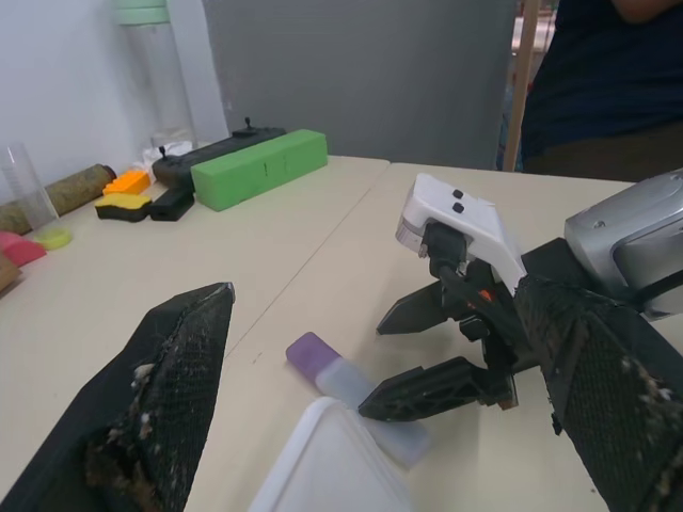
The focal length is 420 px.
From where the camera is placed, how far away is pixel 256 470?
241 millimetres

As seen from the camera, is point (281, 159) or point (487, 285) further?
point (281, 159)

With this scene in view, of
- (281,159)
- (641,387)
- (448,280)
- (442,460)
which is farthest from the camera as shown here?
(281,159)

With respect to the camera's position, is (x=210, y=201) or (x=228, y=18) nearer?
(x=210, y=201)

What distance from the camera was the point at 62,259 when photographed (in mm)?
494

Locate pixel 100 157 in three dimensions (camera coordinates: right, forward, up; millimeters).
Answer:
(-397, 689, 166)

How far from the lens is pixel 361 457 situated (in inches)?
6.97

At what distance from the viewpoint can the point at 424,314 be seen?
0.29m

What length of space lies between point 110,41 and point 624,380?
82.0cm

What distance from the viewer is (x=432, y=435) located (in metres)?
0.25

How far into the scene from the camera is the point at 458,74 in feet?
2.83

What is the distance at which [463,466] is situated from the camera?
0.763ft

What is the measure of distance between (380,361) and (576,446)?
229 millimetres

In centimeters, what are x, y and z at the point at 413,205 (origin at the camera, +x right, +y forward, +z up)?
(3.3, 19.7, 2.5)

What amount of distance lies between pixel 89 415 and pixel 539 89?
100.8 centimetres

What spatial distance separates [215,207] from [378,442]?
41.4 centimetres

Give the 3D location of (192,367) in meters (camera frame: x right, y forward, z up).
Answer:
(-0.026, 0.074, -0.019)

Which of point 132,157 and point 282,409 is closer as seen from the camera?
point 282,409

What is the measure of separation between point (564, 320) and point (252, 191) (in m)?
0.55

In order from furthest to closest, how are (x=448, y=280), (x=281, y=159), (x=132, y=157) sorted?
1. (x=132, y=157)
2. (x=281, y=159)
3. (x=448, y=280)

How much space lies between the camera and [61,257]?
50.0 cm

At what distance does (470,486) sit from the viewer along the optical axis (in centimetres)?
22.3

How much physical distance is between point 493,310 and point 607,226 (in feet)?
0.21
